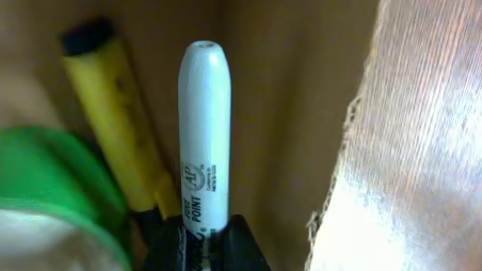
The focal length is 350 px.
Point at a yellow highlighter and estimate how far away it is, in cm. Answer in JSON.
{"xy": [116, 111], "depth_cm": 13.9}
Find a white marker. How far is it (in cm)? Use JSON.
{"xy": [205, 132], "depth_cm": 7.6}
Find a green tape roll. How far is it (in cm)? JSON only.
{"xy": [9, 197], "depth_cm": 11.4}
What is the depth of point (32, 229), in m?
0.11
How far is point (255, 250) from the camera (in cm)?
7.1
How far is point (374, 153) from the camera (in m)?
0.20
